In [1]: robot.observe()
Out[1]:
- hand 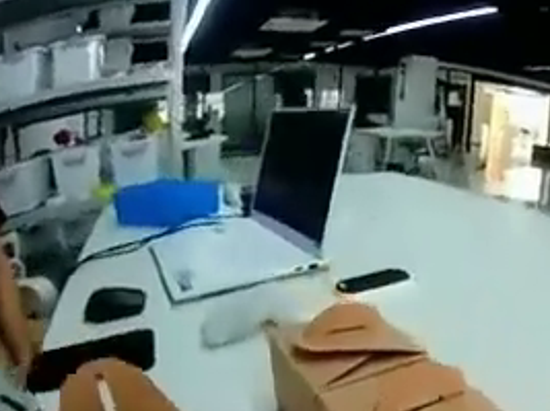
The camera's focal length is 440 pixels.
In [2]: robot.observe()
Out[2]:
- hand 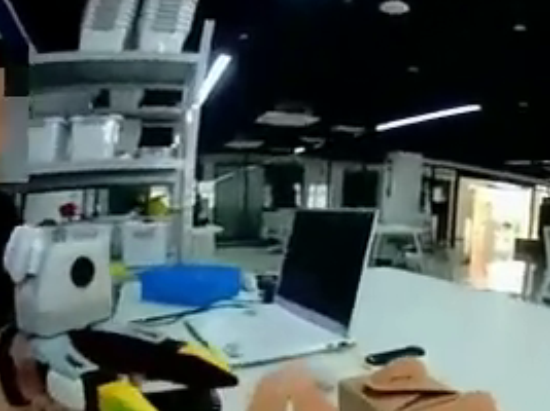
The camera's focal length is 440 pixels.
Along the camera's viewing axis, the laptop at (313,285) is 91.1 centimeters out.
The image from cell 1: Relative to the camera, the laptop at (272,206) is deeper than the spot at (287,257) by 16.6 centimeters.
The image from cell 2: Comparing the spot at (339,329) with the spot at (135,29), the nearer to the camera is the spot at (339,329).
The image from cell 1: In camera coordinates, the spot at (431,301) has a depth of 55.6 centimeters.
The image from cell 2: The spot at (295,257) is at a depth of 102.5 centimeters.
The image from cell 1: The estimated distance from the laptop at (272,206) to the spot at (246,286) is 27.5 centimeters.
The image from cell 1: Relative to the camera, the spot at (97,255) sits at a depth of 89.3 centimeters.
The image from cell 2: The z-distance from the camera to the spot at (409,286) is 140.6 centimeters.
